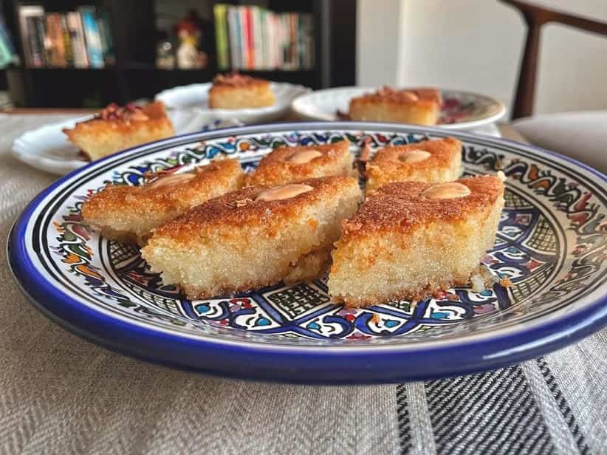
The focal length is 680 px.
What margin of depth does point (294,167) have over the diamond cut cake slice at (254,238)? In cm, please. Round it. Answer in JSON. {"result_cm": 6}
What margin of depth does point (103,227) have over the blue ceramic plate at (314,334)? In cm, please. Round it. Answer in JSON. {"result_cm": 5}
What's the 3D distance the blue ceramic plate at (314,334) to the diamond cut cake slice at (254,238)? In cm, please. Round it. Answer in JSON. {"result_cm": 5}
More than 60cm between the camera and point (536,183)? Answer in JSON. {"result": false}
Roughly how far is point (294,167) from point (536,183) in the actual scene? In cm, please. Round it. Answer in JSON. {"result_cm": 12}
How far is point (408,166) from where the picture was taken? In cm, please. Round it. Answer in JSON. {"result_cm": 32}
